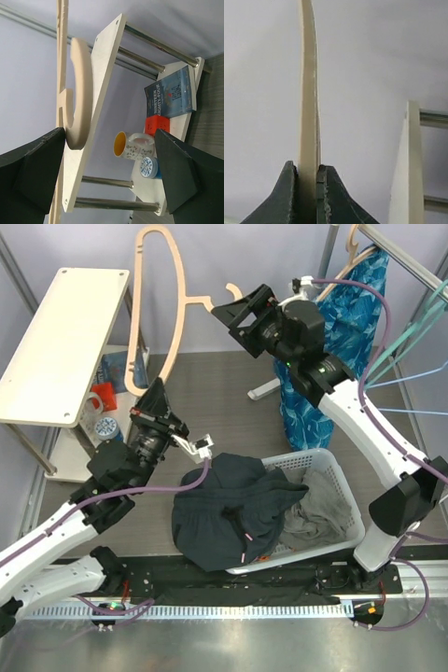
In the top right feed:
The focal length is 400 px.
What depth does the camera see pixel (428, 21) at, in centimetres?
about 60.5 cm
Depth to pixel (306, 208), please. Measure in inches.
about 3.9 in
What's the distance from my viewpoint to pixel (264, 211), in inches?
about 3.8 in
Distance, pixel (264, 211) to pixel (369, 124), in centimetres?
about 59.1 cm
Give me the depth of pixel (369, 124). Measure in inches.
about 26.8 in
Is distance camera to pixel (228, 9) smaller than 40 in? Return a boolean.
true
